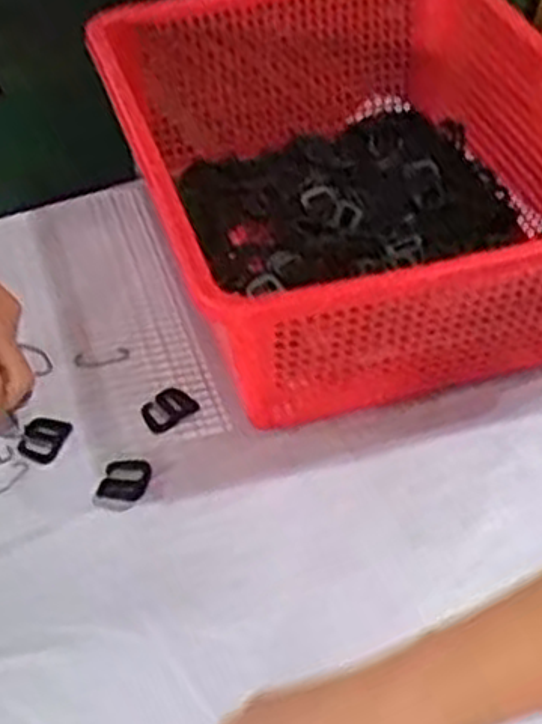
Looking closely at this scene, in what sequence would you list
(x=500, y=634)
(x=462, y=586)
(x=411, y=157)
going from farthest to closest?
(x=411, y=157)
(x=462, y=586)
(x=500, y=634)

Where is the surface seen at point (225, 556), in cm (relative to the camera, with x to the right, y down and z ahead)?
(-2.5, 10.4, 56.0)

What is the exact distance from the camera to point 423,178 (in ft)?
2.569

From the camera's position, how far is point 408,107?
2.848 ft

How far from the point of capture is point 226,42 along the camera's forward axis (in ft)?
2.629

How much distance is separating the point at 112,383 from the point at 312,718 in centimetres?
33.1

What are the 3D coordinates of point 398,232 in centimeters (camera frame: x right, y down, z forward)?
(8.6, -8.7, 74.4)

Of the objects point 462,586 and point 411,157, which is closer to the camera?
point 462,586

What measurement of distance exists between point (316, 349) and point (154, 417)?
0.120 metres

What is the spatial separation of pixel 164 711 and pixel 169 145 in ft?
1.539

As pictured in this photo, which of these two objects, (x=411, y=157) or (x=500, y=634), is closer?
(x=500, y=634)

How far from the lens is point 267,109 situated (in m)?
0.842

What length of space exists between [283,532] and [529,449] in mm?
148

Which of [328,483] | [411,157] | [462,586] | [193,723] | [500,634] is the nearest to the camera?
[500,634]

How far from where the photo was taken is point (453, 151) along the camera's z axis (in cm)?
80.2

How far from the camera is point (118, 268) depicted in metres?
0.736

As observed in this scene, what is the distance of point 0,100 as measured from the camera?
0.875 meters

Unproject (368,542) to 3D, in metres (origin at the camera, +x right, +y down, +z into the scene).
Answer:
(0.052, 0.096, 0.559)

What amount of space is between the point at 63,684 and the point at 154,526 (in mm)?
107

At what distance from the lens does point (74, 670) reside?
50.4cm

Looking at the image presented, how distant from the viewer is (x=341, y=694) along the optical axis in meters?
0.381

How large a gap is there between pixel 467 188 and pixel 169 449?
29.8 centimetres

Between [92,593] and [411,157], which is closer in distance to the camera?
[92,593]
